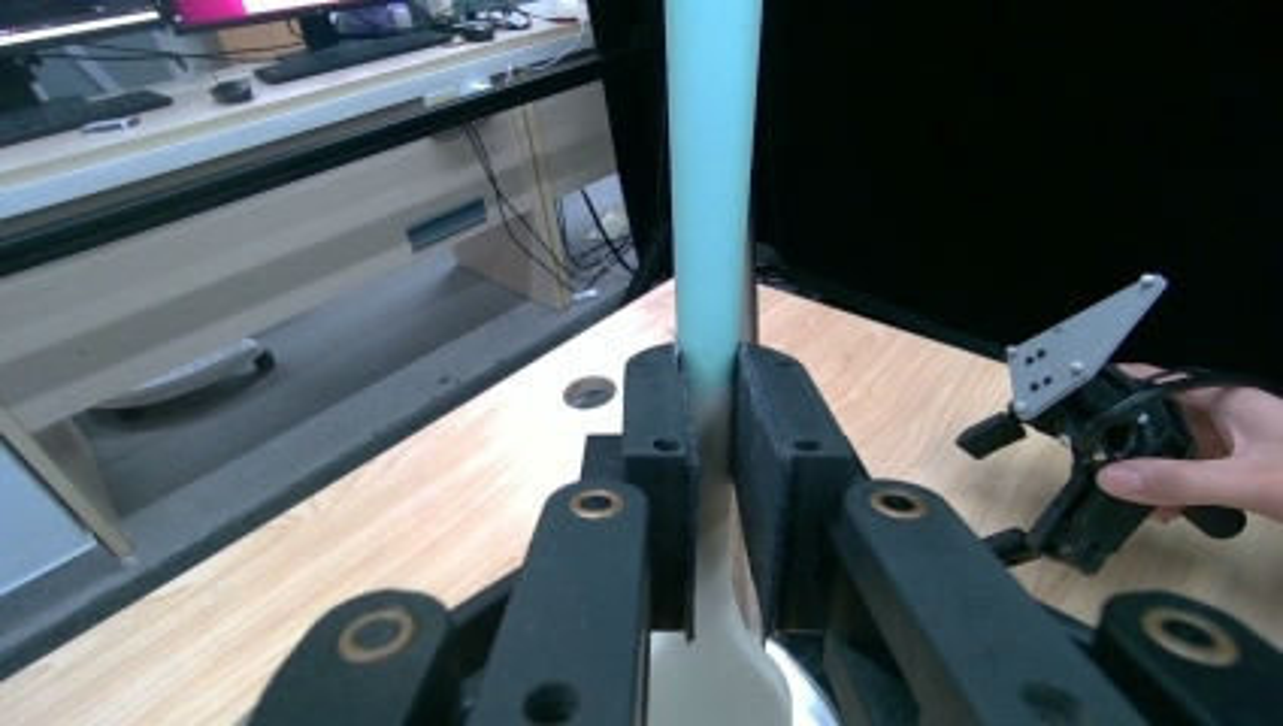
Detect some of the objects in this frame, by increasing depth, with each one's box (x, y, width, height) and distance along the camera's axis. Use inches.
- black keyboard: [0, 91, 172, 57], 49.9 in
- black computer mouse: [209, 79, 45, 24], 50.2 in
- black keyboard: [254, 30, 200, 55], 60.1 in

